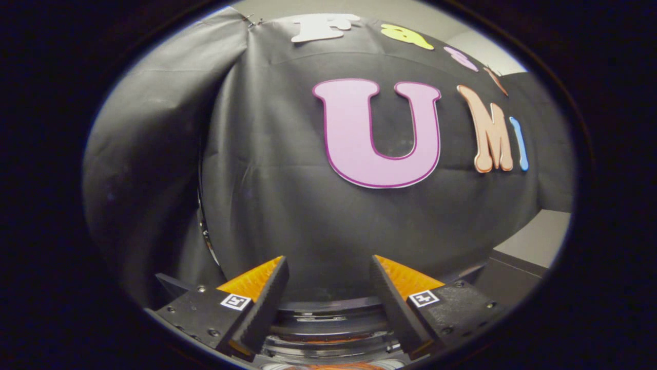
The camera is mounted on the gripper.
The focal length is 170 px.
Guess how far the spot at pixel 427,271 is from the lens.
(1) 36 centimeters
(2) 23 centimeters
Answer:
(1)
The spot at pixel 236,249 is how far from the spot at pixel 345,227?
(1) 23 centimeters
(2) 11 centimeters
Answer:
(1)
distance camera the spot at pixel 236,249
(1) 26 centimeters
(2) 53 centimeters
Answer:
(1)
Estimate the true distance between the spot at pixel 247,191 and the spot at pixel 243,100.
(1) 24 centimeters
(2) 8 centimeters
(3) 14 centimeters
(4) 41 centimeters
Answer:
(1)
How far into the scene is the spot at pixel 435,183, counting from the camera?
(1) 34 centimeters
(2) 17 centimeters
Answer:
(1)
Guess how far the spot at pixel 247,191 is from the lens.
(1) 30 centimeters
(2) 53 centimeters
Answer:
(1)
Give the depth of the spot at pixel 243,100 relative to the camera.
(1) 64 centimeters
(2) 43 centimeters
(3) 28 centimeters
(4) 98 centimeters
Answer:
(3)
